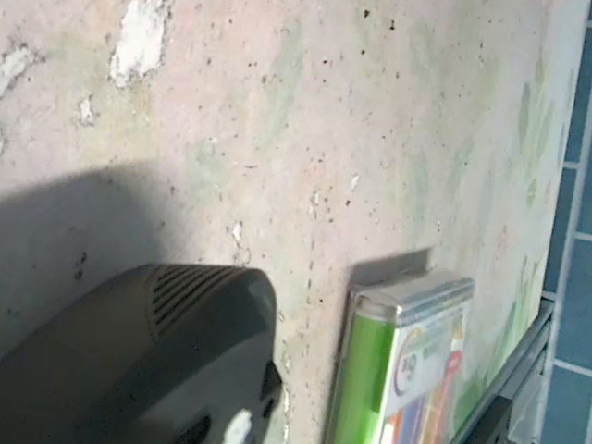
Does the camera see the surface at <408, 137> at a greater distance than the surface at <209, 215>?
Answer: yes
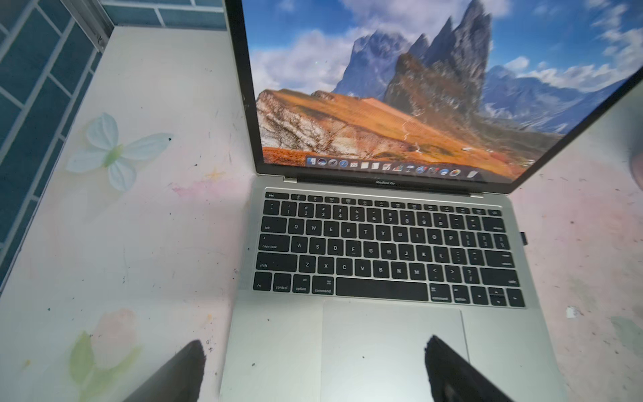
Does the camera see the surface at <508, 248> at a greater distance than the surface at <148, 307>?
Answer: yes
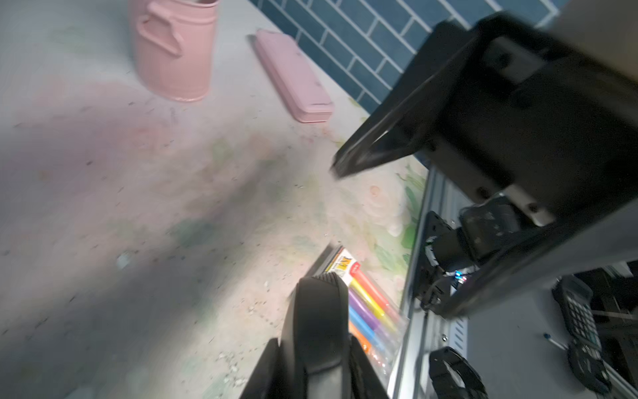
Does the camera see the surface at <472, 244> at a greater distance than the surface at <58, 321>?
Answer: yes
